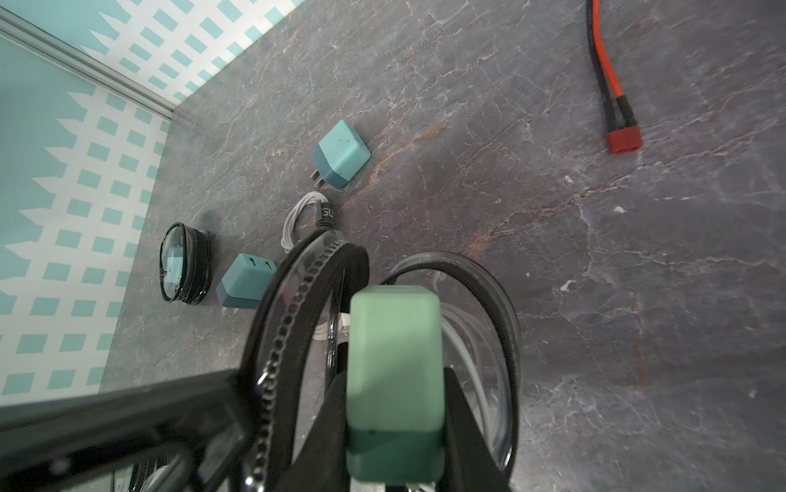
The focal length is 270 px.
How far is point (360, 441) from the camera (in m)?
0.072
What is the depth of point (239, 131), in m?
0.425
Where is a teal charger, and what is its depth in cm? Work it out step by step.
Location: (342, 154)
Edges: (318, 178), (359, 136)
Size in the image = √((359 - 318)² + (178 - 136)²) = 59 px
Real size ≈ 5.1 cm
Depth = focal length × real size / size in the image = 270 × 5.1 / 59 = 23.3 cm
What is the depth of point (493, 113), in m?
0.202
